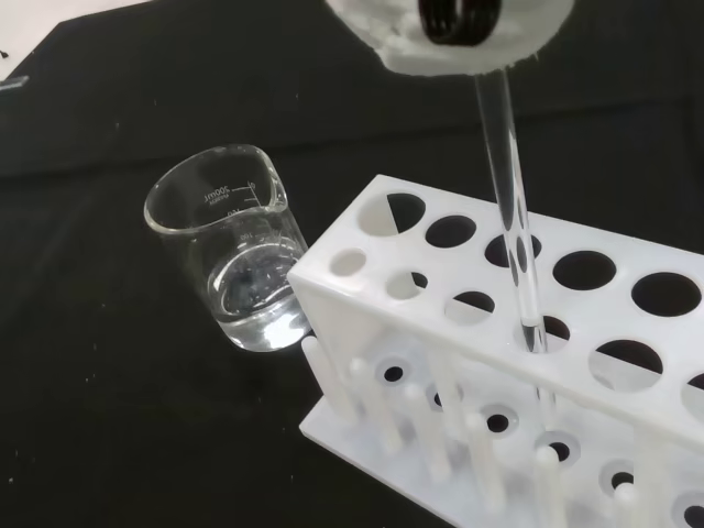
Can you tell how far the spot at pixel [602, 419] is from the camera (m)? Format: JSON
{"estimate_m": 0.296}

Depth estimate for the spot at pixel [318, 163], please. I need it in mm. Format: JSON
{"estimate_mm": 496}

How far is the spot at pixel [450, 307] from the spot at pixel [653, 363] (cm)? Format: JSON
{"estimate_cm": 12.0}

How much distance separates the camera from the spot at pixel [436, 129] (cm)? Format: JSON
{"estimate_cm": 48.5}

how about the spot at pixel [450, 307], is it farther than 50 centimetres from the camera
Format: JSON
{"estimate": false}

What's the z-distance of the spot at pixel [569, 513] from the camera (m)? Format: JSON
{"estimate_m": 0.273}

